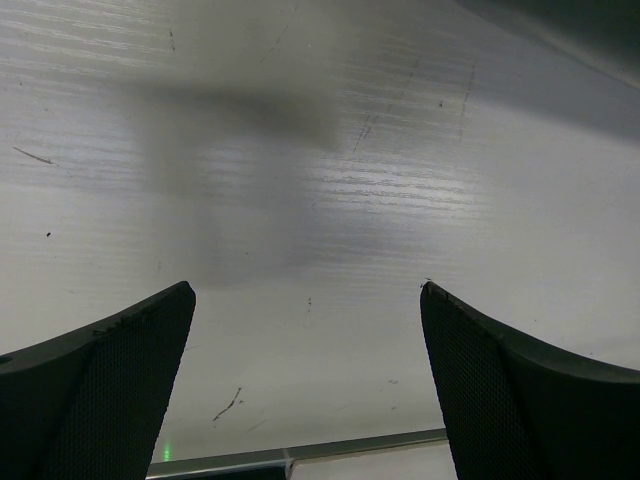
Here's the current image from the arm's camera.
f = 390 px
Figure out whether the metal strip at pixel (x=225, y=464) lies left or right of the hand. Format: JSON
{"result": "left"}
